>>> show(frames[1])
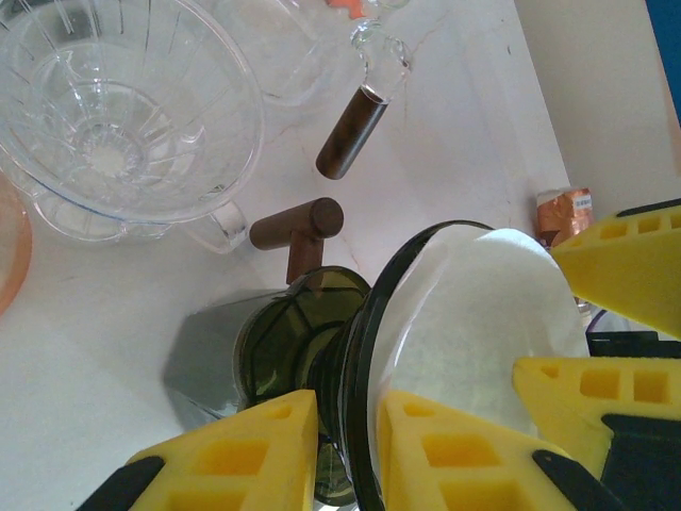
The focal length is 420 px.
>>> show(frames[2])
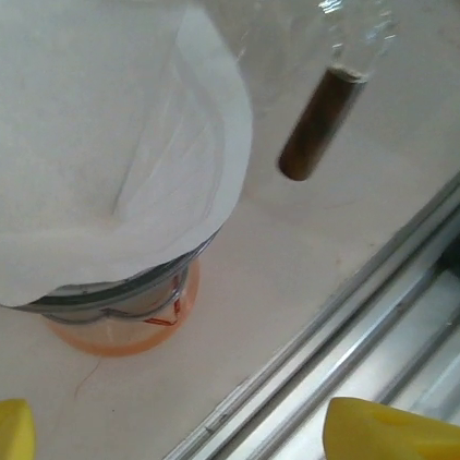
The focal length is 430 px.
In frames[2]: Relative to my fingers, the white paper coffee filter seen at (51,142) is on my left.
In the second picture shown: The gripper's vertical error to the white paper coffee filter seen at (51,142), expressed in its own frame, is 4.4 cm up.
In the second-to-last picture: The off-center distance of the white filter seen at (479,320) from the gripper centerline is 4.0 cm to the right.
